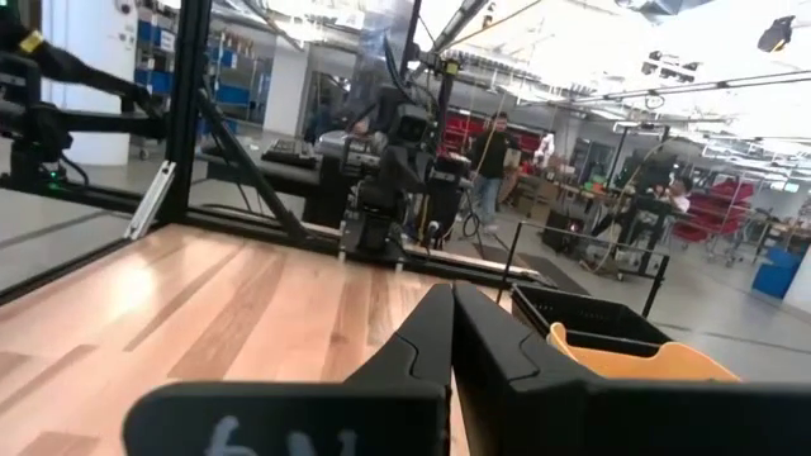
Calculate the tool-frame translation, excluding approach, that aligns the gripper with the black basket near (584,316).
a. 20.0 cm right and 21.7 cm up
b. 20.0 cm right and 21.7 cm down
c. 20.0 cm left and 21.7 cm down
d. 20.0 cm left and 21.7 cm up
b. 20.0 cm right and 21.7 cm down
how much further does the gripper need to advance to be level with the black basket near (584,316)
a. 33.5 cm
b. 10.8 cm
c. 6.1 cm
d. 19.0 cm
a. 33.5 cm
